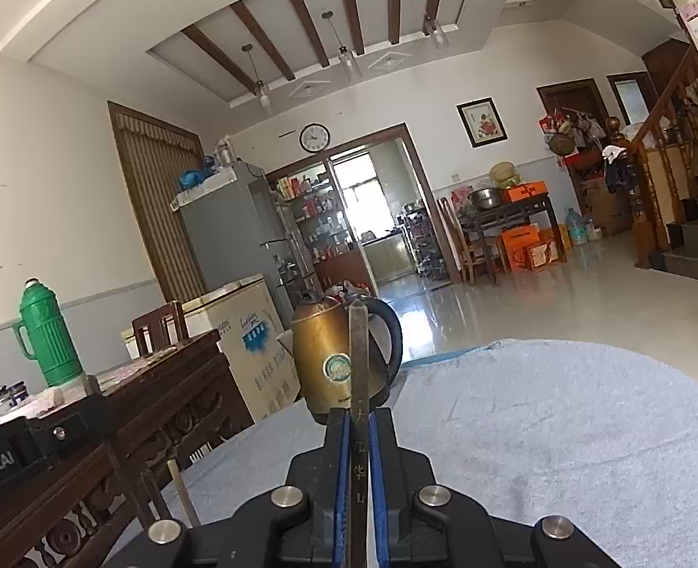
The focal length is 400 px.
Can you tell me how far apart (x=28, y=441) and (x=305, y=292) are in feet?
11.81

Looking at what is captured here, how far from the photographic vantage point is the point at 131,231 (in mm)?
2395

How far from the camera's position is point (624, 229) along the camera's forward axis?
150.69 inches

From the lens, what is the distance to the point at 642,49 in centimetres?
379.0

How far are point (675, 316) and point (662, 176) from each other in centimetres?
136.9

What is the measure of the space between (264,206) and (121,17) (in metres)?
1.99

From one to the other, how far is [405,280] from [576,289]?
2.52 metres

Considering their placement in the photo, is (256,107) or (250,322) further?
(256,107)

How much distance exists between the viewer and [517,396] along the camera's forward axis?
528 mm

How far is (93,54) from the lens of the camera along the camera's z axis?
6.299 feet

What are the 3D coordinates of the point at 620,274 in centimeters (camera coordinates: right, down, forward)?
(215.9, -11.8, 263.2)

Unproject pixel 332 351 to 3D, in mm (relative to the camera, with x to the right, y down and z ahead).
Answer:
(-29, 115, 667)

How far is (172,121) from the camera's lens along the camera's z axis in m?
3.42

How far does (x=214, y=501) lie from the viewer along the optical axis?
0.52 m

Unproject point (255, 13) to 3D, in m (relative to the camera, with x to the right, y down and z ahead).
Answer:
(-0.716, -2.093, 2.476)

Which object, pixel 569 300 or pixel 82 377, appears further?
pixel 569 300

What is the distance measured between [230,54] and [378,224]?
2.76m

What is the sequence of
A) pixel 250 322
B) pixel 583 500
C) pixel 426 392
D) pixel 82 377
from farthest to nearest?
pixel 250 322 > pixel 82 377 > pixel 426 392 > pixel 583 500

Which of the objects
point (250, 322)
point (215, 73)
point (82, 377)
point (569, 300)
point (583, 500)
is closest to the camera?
point (583, 500)

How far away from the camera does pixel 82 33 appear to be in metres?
1.66

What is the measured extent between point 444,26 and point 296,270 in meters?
3.09

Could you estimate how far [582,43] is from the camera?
13.086 feet

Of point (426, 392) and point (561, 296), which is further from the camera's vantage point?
point (561, 296)
